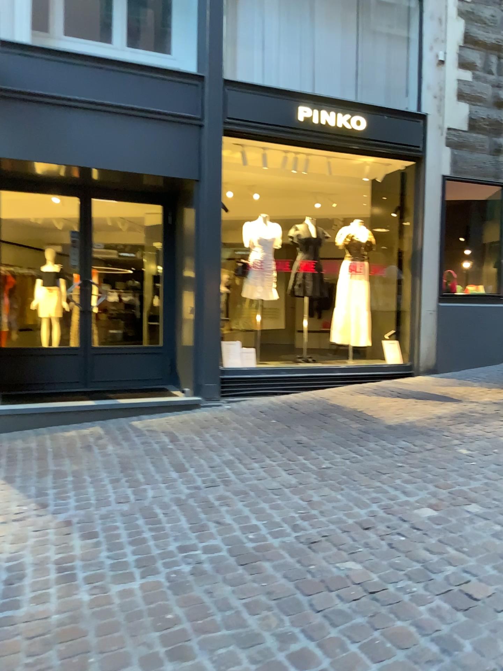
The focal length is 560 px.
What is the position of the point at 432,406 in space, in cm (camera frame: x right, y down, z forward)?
(161, 69, 495)

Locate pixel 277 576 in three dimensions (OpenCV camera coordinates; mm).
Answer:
(107, 977, 2195)

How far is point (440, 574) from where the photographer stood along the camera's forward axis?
2141 millimetres

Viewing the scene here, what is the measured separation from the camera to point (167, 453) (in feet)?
13.2

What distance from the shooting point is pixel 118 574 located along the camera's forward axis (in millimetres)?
2279

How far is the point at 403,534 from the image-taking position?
2.51 m

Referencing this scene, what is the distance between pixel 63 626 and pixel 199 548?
69 centimetres

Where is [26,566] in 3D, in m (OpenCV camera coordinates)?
(-0.95, 1.01, 2.37)

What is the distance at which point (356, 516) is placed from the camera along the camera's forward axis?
9.04 ft

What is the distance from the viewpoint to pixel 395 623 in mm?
1847

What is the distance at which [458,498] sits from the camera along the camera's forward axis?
9.43 ft

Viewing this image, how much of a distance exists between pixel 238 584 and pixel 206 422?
2.83m

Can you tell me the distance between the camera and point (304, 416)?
497cm

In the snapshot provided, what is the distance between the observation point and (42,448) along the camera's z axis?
13.9 ft

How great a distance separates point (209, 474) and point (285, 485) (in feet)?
1.73

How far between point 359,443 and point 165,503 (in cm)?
161
